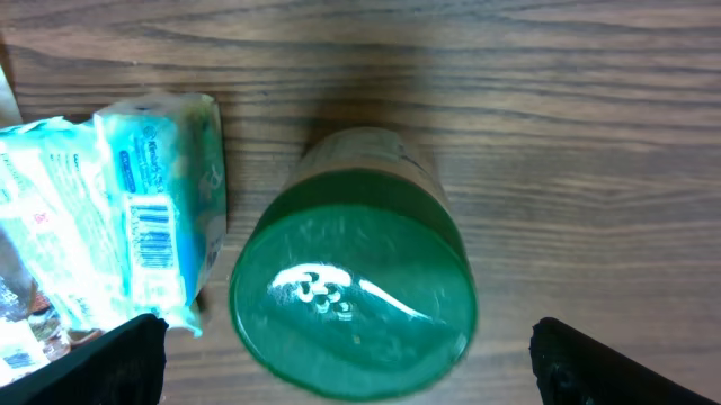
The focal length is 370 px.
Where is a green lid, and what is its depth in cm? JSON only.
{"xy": [354, 297], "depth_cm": 9.3}
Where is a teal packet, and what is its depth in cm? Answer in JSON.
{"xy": [139, 209], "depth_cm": 12.4}
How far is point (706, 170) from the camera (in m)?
0.16
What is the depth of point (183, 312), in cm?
18.4
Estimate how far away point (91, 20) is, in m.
0.15
